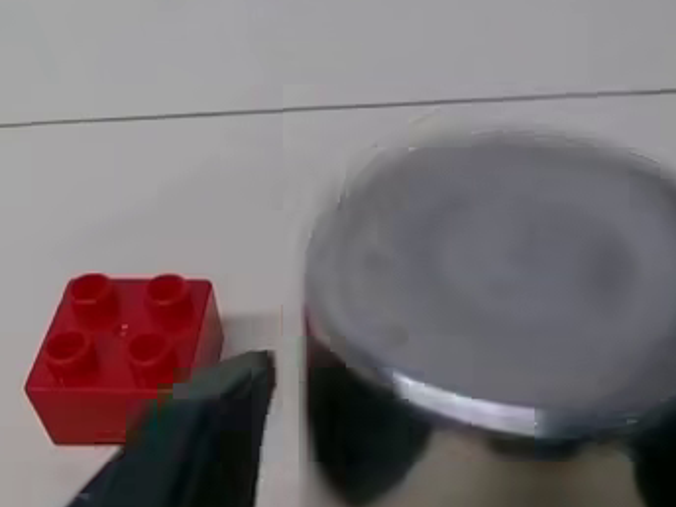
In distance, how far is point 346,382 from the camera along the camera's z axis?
0.08 meters

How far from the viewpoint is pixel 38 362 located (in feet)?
0.50

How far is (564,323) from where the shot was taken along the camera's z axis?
0.08m

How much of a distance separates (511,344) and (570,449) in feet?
0.04

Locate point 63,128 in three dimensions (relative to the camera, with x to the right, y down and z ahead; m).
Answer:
(-0.084, -0.038, 0.248)

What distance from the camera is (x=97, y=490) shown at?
0.07 m

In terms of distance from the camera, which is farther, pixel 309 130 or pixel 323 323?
pixel 309 130

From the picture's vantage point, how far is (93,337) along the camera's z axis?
152mm

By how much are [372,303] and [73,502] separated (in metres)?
0.03

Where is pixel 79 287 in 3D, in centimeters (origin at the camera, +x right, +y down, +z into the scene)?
(-5.1, 0.7, 15.8)

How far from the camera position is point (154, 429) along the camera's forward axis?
76 mm

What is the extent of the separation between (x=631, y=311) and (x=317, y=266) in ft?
0.11

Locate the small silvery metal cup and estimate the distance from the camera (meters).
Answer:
(517, 445), 0.069 meters

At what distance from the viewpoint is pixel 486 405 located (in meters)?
0.07

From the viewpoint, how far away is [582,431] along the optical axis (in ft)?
0.22

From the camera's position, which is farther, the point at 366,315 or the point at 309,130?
the point at 309,130

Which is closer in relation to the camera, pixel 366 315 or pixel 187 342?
pixel 366 315
